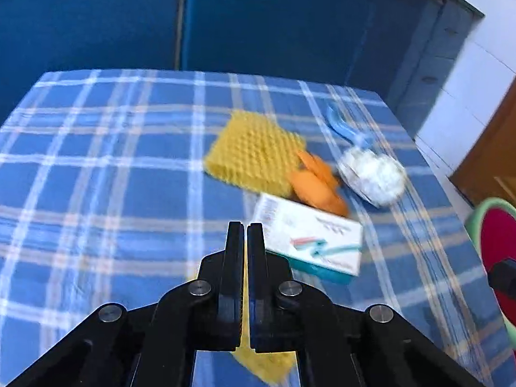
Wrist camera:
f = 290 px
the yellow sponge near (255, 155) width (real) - 78 millimetres.
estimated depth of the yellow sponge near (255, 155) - 259 millimetres.
